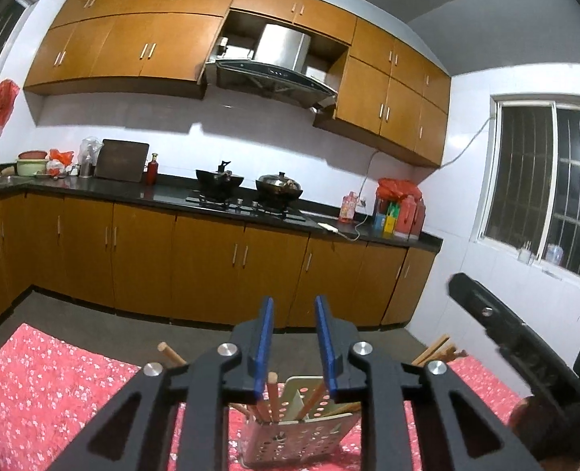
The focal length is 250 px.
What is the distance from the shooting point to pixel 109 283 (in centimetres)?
117.4

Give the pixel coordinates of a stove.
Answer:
(245, 209)

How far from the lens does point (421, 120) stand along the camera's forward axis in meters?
1.705

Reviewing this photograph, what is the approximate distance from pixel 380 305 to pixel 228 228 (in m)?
1.274

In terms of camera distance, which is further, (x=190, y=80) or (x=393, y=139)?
(x=393, y=139)

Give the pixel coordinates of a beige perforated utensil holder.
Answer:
(296, 438)

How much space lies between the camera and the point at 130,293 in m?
1.228

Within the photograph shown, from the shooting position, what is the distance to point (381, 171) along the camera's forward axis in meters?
2.138

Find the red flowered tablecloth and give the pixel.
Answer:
[47, 386]

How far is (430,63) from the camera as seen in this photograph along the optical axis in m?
1.590

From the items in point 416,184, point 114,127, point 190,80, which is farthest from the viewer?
point 416,184

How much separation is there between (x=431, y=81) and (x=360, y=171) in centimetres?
115.5

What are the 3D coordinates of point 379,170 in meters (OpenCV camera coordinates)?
(0.831, -0.610, 2.133)

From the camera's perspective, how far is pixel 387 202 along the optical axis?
2078 millimetres

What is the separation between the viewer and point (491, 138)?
1376 mm

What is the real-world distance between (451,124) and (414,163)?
1.869 feet

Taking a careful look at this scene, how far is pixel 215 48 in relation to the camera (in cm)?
129.2

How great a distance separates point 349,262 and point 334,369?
61.42 inches

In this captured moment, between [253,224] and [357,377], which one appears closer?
[357,377]

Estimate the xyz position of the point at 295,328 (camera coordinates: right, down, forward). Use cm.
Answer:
(3.5, 66.0, 166.2)
